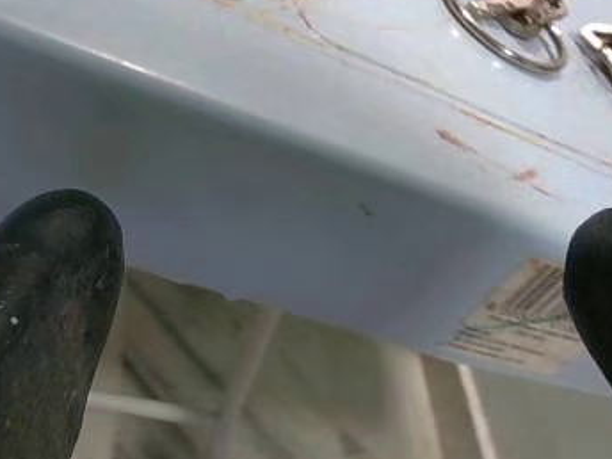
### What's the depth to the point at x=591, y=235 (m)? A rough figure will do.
Roughly 0.10 m from the viewpoint.

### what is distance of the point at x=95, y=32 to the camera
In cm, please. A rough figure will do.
Roughly 11 cm from the viewpoint.

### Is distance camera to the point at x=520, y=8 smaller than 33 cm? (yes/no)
Yes

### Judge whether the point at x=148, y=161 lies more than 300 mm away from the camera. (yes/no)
No

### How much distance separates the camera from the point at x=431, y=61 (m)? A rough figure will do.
0.17 m, roughly.

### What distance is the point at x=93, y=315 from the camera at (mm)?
Close to 88 mm.

